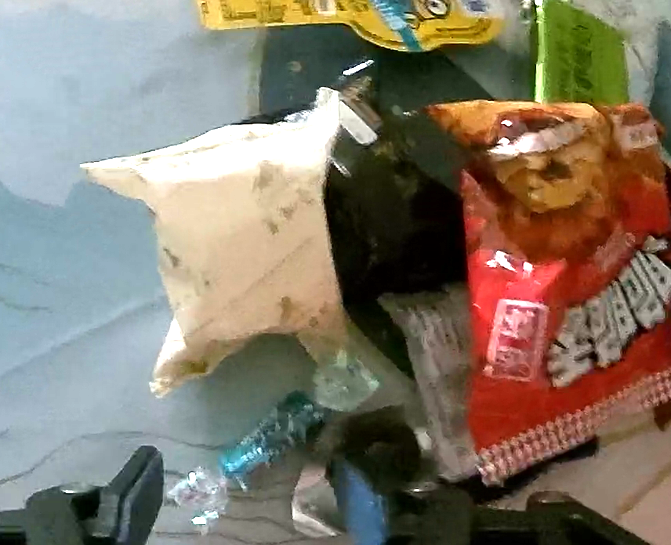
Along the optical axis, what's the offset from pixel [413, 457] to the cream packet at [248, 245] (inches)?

-1.2

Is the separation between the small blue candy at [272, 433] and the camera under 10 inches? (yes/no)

yes

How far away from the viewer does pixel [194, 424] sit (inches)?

6.7

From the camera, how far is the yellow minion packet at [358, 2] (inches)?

8.0

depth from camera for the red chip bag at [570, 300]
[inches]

5.9

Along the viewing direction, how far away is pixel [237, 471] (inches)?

6.5

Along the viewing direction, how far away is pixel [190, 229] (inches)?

5.4

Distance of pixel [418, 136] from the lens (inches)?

6.7

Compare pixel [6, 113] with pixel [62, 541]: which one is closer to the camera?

pixel [62, 541]

